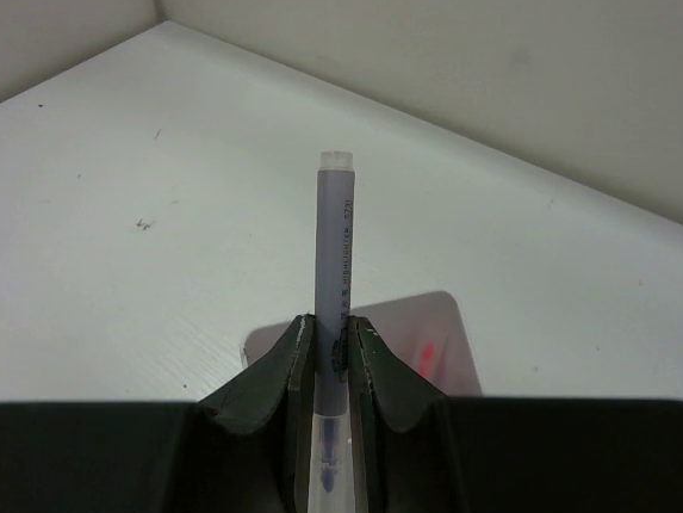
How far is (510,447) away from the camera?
0.104 feet

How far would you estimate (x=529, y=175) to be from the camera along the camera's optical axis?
46.4 cm

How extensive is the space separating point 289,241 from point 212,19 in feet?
1.285

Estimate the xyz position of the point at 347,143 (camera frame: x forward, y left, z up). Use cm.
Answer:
(49.0, -0.6, 11.7)

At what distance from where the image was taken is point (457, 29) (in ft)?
1.446

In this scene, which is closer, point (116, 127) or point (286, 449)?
point (286, 449)

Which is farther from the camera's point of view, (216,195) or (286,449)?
(216,195)

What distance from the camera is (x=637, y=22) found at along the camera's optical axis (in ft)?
1.177

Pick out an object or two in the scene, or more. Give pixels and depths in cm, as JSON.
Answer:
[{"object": "pale purple thin pen", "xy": [334, 251], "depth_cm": 13.7}]

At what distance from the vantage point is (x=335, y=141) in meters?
0.493

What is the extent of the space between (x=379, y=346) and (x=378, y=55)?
18.23 inches

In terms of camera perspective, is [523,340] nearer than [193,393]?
No

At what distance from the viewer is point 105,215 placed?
415mm

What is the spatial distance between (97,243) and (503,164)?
1.275 ft

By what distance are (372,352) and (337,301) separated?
0.114ft

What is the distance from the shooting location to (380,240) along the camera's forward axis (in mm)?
405

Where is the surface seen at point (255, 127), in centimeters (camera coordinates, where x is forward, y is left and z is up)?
(50.5, 9.3, 13.9)

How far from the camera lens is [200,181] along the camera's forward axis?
0.447 metres
